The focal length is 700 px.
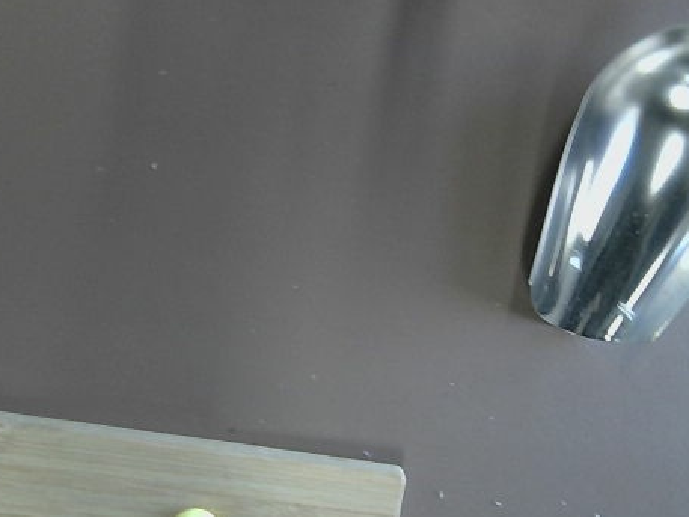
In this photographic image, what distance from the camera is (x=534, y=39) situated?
32.1cm

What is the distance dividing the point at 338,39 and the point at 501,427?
0.652ft

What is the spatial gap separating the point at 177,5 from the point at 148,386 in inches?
6.84

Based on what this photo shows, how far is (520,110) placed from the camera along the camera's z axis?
323 mm

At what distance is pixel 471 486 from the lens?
33.7 centimetres

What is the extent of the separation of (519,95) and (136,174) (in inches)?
7.01

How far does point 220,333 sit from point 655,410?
0.715ft

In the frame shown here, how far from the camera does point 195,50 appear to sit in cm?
31.9

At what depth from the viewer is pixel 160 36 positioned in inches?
12.54

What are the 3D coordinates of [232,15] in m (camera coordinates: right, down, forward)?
(-0.049, -0.107, 0.318)

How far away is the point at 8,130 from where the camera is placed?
0.32 meters

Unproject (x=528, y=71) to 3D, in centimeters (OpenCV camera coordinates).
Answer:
(8.5, -8.6, 32.2)

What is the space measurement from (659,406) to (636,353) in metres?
0.03

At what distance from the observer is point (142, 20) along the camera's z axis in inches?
12.54

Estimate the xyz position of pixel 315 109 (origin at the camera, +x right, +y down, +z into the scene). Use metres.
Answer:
(-0.013, -0.067, 0.321)

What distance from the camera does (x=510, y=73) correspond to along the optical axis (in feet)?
1.05

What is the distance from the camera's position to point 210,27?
0.32 metres

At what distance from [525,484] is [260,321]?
0.15 metres
